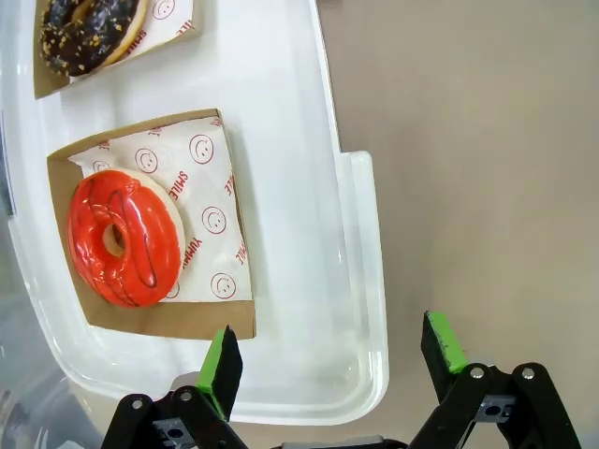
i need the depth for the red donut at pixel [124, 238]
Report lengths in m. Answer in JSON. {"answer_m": 0.185}
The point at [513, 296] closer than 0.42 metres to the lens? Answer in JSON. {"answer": true}
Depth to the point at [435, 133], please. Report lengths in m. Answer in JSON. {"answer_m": 0.180}
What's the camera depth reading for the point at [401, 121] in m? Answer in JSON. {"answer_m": 0.182}
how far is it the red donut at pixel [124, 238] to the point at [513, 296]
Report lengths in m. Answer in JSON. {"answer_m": 0.253}
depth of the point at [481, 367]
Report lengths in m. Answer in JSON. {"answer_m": 0.093}
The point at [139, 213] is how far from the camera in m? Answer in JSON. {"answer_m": 0.182}
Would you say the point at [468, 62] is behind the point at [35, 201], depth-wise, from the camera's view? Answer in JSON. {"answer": false}
